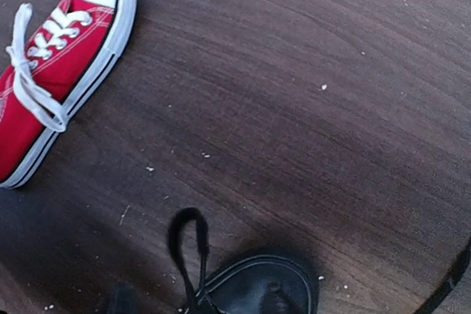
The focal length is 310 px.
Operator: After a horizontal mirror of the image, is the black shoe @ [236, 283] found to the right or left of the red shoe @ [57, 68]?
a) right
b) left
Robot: b) left
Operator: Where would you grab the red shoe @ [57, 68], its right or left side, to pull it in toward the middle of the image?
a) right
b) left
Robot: a) right
